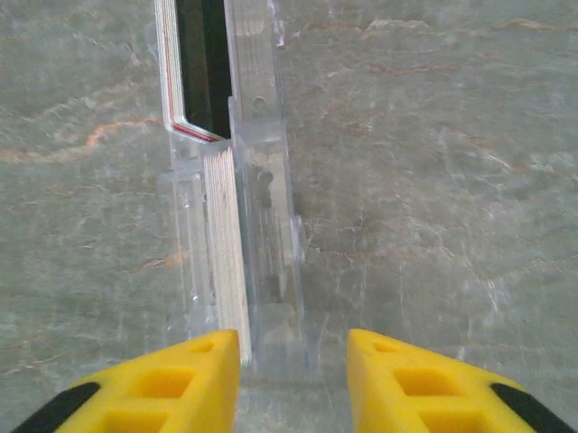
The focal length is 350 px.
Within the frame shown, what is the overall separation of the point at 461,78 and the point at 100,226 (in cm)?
27.1

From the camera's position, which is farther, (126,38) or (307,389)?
(126,38)

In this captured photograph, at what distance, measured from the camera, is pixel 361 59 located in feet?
0.765

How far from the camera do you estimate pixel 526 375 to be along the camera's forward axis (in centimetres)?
20.8

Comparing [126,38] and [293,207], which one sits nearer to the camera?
[293,207]

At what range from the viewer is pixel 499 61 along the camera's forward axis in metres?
0.218

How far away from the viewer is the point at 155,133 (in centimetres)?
25.7

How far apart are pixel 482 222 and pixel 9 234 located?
34.6cm

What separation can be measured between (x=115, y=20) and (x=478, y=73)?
26.3cm

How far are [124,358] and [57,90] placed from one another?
21.1cm

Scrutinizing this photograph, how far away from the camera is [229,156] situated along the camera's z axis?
143 mm

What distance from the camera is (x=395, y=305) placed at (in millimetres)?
223

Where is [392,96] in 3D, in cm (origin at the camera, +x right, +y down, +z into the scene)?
(6.5, -7.6, 22.9)

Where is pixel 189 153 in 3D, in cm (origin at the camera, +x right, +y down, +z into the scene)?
(-7.4, -4.3, 25.2)

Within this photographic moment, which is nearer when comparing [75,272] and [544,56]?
[544,56]

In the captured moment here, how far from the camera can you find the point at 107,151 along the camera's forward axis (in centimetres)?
26.3

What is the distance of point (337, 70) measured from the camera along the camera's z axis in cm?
23.6
